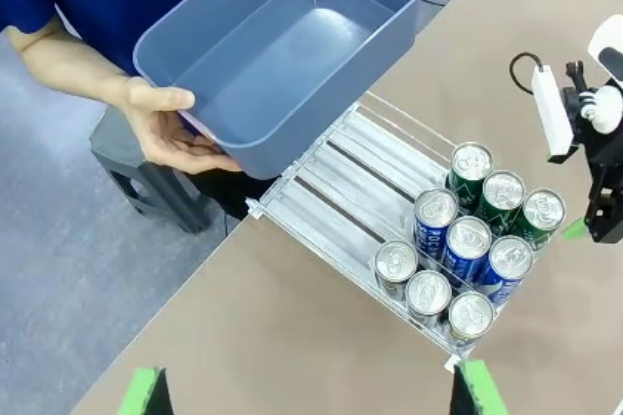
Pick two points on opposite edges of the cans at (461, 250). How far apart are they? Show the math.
Actual size ≈ 4.6 cm
Opposite edges: (446, 245), (484, 258)
Size in pixels = √((484 − 446)² + (258 − 245)²) = 40 px
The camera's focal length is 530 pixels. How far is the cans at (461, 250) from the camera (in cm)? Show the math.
Distance = focal length × actual size / size in pixels = 530 × 4.6 / 40 = 61.0 cm
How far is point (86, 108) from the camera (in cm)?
212.6
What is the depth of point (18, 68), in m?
2.327
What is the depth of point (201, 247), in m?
1.784
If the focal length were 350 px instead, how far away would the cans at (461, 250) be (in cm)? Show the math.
Distance = focal length × actual size / size in pixels = 350 × 4.6 / 40 = 40.2 cm
